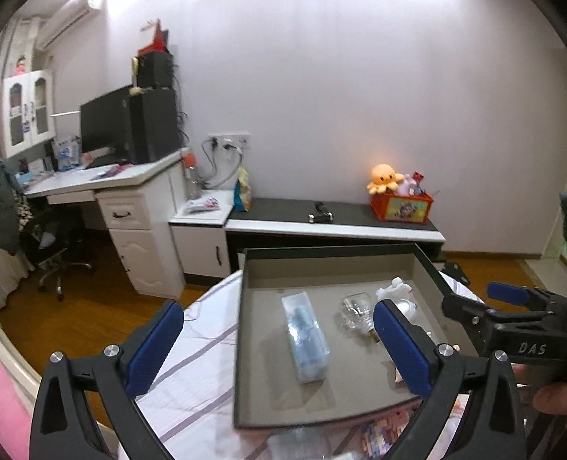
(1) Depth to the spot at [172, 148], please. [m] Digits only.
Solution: 1.084
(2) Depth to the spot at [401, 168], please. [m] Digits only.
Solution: 1.232
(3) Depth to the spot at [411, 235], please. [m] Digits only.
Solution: 1.053
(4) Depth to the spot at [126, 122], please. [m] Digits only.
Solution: 0.827
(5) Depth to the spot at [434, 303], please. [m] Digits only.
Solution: 0.273
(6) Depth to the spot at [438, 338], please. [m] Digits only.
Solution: 0.237
